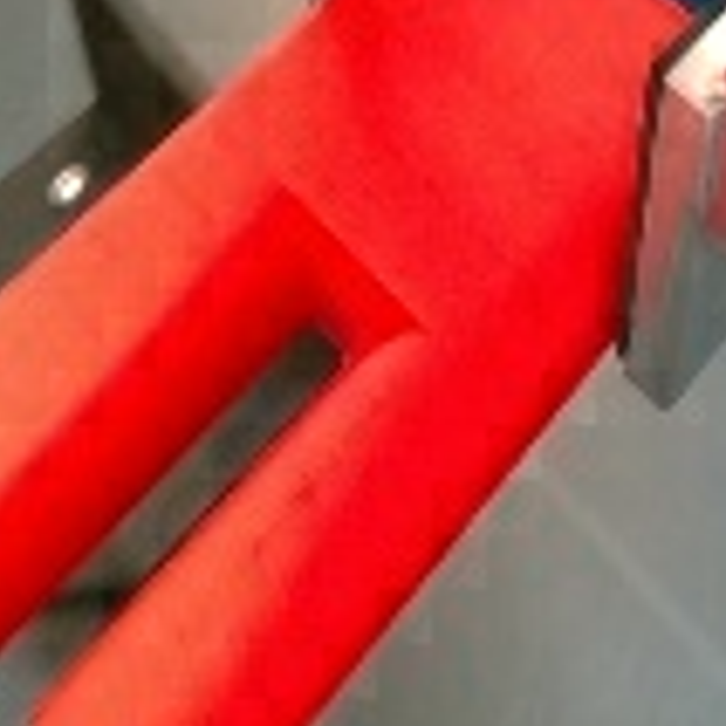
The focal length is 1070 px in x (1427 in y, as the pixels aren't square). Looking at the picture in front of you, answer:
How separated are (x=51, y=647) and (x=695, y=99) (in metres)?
0.243

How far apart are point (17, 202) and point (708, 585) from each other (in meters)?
0.236

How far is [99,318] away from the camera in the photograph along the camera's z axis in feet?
0.419

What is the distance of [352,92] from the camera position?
0.453 feet

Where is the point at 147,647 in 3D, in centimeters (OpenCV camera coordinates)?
(-2.2, 2.2, 11.1)

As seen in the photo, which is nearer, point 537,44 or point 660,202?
point 660,202

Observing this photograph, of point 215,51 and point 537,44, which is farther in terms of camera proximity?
point 215,51

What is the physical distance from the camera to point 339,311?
0.434 ft

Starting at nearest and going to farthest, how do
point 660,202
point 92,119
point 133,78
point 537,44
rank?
point 660,202, point 537,44, point 133,78, point 92,119

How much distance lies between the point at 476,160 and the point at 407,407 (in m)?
0.027

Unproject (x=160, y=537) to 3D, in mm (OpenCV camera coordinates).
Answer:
(-56, 37, 305)

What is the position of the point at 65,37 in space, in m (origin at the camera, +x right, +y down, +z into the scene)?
(-0.107, -0.089, 0.399)

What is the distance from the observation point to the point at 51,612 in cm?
30.6

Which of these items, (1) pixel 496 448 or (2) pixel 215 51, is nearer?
(1) pixel 496 448

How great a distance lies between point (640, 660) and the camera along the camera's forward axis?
290 mm

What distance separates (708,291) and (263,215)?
2.11 inches

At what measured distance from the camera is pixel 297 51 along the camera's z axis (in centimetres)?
14.3

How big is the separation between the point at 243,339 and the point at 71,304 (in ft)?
0.065

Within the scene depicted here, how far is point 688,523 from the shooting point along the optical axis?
307 millimetres

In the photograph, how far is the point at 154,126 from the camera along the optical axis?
340mm

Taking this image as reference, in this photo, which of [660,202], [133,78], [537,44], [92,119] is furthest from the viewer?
[92,119]

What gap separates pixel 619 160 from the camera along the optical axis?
128mm
